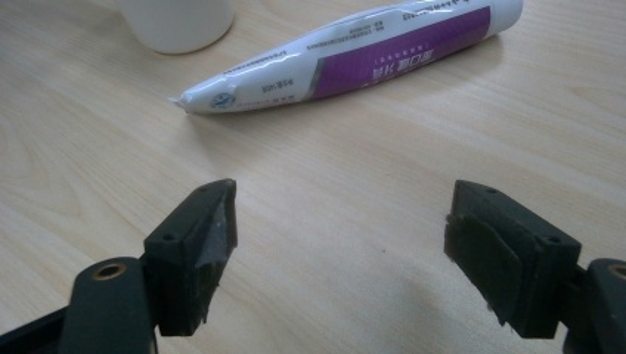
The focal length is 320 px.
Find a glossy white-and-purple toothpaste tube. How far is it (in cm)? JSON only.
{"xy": [355, 59], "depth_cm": 16.7}
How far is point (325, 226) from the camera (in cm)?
14.2
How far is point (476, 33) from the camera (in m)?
0.18
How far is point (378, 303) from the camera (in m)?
0.12
